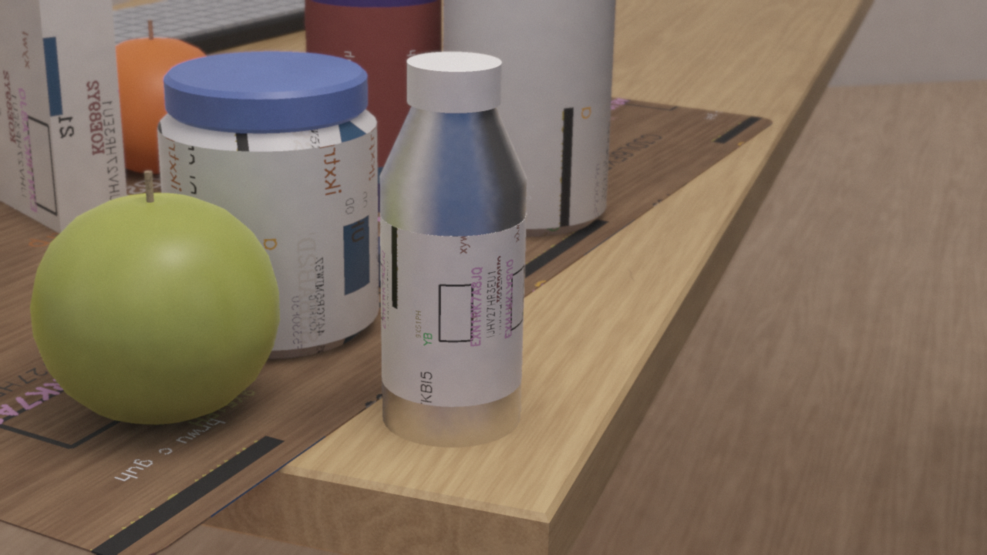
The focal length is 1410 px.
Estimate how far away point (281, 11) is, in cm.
113.2
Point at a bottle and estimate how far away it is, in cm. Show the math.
Position in the image: (453, 259)
Edges: (453, 52), (453, 447)
Apparent size = 447 - 52 = 395 px
Real size ~ 13.0 cm
Depth = focal length * real size / apparent size = 1410 * 13.0 / 395 = 46.4 cm
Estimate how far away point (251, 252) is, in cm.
46.5
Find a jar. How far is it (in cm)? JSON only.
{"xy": [285, 178], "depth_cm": 50.2}
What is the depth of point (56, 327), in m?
0.445
